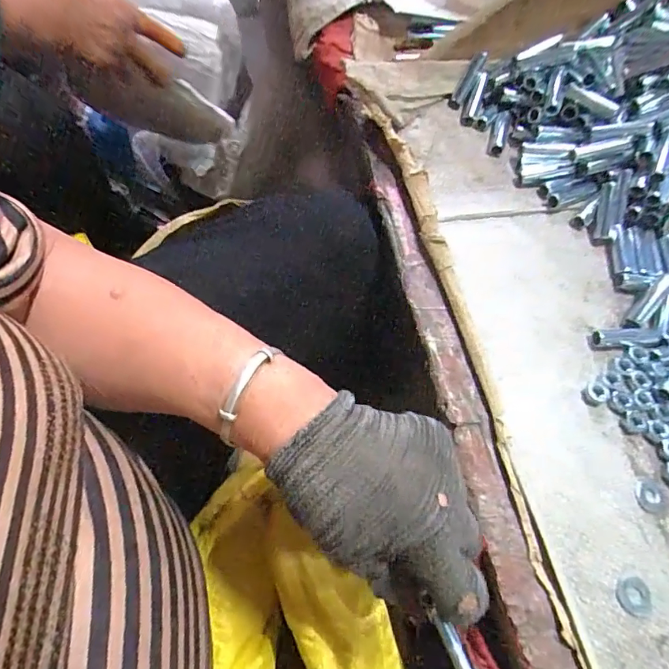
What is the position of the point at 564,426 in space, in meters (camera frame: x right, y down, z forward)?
(0.148, 0.059, 0.300)

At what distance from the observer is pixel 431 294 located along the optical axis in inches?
13.33

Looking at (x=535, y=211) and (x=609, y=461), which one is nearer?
(x=609, y=461)

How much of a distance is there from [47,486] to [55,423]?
0.087 ft

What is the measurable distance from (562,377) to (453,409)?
0.266 feet

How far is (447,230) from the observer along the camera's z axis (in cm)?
35.4

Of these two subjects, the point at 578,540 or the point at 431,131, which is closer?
the point at 578,540

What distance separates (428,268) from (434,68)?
0.193 metres

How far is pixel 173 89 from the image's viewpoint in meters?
0.568

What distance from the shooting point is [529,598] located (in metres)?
0.259

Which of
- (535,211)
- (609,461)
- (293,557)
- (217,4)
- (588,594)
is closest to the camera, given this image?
(588,594)

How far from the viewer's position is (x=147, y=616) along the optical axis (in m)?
0.251

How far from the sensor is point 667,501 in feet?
0.928

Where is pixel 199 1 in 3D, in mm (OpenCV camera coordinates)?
(-157, -387, 539)

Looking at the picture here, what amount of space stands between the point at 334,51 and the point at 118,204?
1.770ft

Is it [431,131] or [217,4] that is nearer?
[431,131]

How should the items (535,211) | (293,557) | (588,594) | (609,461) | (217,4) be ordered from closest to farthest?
1. (588,594)
2. (609,461)
3. (293,557)
4. (535,211)
5. (217,4)

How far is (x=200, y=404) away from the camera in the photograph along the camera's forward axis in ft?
0.833

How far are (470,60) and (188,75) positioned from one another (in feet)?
1.117

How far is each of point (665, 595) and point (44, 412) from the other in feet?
1.093

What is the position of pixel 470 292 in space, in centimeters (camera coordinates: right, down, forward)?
(9.8, -3.0, 33.3)

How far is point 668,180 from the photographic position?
342 millimetres

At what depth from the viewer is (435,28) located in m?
0.425
